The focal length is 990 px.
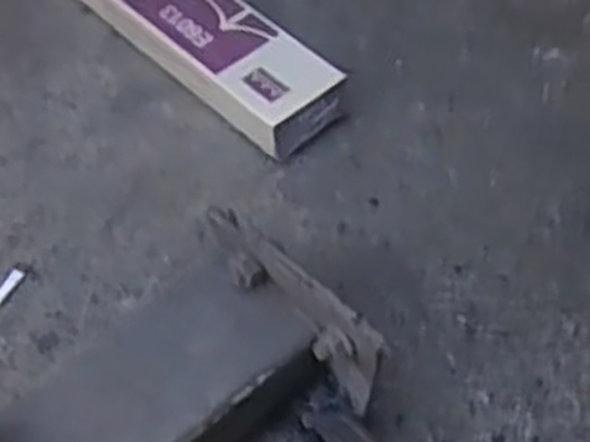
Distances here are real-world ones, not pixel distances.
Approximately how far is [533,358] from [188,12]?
0.399m

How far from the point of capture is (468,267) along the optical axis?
747mm

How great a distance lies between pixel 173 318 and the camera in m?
0.633

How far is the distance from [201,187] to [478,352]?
9.70 inches

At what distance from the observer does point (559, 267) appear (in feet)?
2.461

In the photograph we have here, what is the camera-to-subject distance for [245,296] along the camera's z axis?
637 millimetres

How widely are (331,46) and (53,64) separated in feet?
0.802

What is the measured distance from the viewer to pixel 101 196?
78.2 cm

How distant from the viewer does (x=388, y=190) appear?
787mm

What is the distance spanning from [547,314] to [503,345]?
0.043 metres

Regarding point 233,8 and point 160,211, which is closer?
point 160,211

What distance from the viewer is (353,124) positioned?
83.1cm

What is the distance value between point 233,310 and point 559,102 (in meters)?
0.364

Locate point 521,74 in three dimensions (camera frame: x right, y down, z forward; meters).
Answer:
(0.189, -0.123, 0.861)

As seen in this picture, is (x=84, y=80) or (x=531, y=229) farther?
(x=84, y=80)

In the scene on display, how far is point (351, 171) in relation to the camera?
2.618 feet

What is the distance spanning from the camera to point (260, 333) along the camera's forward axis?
623 mm

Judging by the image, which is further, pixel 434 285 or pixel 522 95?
pixel 522 95

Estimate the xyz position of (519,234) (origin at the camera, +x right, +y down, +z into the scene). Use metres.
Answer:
(0.169, 0.011, 0.766)

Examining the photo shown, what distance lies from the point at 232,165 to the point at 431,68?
0.203m

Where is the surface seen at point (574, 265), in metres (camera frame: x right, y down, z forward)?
(0.205, 0.034, 0.749)
